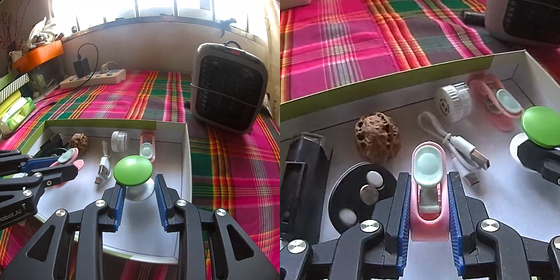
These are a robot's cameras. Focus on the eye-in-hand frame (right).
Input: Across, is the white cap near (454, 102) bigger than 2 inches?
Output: Nope.
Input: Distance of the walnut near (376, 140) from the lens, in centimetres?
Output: 13.5 centimetres.
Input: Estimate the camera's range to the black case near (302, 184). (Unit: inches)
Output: 4.5 inches.
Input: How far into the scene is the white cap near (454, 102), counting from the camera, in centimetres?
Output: 16.0 centimetres.
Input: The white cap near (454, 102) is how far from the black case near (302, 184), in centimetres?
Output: 10.8 centimetres.
